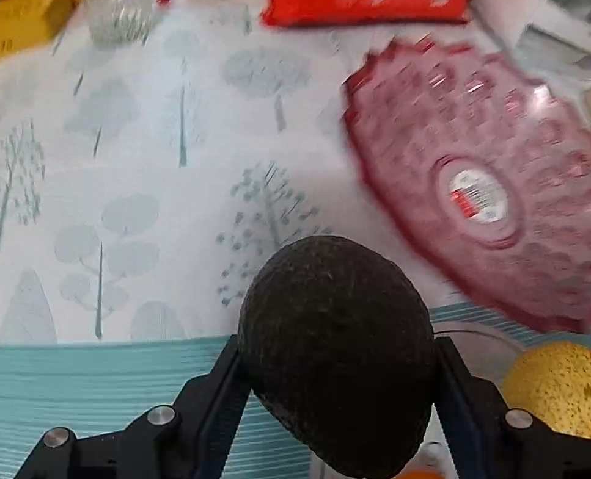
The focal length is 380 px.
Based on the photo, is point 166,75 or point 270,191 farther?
point 166,75

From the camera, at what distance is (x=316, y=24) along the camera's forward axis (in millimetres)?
393

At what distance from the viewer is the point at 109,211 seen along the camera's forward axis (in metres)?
0.25

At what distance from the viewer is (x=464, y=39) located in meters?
0.43

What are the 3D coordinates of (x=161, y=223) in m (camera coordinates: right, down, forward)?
(-0.094, -0.012, 0.253)

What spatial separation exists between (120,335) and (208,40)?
12.14 inches

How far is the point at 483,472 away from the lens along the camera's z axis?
0.188 feet

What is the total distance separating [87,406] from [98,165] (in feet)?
0.59

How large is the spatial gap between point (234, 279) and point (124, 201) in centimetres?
10.5

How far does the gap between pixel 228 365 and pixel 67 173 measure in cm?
25.1

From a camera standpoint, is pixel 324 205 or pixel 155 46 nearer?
pixel 324 205

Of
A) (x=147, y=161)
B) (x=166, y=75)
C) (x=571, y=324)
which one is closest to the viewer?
(x=571, y=324)

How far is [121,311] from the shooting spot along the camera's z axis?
0.22 metres

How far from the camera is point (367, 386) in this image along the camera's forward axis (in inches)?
3.37

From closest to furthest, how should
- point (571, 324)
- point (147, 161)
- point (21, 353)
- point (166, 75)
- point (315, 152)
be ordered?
point (571, 324), point (21, 353), point (147, 161), point (315, 152), point (166, 75)

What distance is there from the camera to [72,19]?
37.0 cm

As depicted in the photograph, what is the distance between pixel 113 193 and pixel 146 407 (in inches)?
6.12

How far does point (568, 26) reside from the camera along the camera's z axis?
349 millimetres

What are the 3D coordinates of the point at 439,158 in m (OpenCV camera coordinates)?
(0.127, -0.073, 0.311)

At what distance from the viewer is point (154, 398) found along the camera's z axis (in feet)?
0.65

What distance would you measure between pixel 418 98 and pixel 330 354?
11.11 inches

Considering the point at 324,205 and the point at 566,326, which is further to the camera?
the point at 324,205

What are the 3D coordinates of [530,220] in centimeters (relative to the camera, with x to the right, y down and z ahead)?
(21.2, -1.9, 29.2)
